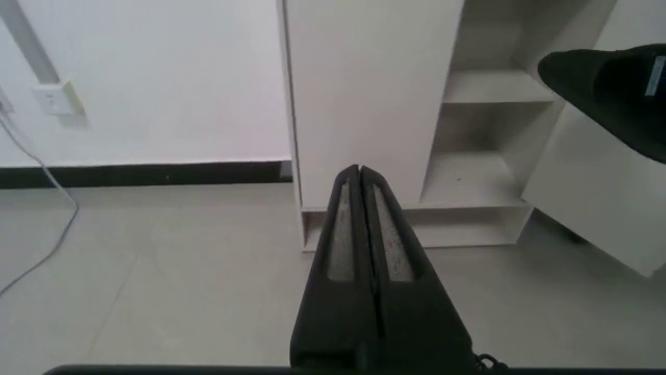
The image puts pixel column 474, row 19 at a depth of 60 cm.
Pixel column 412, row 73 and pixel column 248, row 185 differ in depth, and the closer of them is pixel column 412, row 73.
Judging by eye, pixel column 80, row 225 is 73 cm from the camera.
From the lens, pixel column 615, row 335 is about 55 cm away.
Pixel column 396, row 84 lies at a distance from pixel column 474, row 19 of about 28 cm.
